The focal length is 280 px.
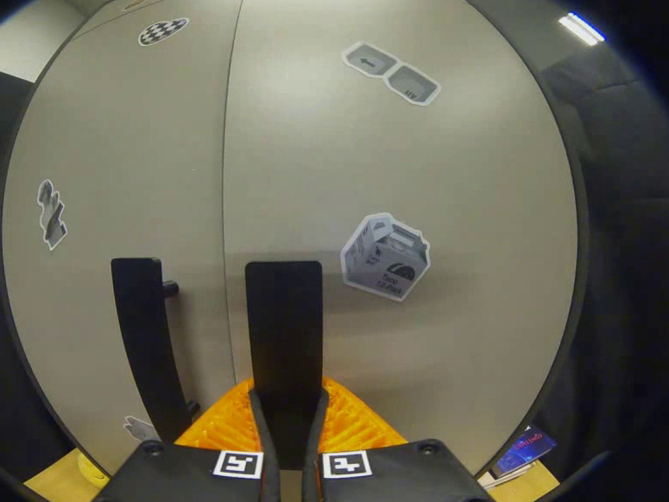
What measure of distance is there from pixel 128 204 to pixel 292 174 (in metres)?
0.096

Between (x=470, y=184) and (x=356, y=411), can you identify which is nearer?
(x=356, y=411)

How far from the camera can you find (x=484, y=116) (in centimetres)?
13.8

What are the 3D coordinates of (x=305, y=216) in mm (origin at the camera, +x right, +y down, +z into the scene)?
(-14, -19, 131)

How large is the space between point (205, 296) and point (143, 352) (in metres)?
0.047

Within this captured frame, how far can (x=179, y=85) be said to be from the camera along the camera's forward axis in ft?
0.401

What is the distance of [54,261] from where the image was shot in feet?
0.380

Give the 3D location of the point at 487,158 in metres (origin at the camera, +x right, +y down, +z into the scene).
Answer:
(0.093, -0.061, 0.139)

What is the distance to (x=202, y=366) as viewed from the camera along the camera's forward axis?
13.1 cm

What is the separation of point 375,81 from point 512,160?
0.099m

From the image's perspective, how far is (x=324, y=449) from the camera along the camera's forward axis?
2.66 inches

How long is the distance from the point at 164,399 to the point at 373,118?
194mm

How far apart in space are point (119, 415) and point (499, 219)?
0.986 feet

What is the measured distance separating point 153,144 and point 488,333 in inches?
9.17

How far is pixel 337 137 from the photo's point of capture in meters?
0.131

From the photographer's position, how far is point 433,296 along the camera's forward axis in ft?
0.457

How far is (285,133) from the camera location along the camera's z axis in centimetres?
12.9

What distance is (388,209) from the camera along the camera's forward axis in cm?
13.5

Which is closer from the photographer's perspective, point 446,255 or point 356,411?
point 356,411

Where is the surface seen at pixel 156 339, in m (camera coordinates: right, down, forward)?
(-0.074, 0.043, 0.095)
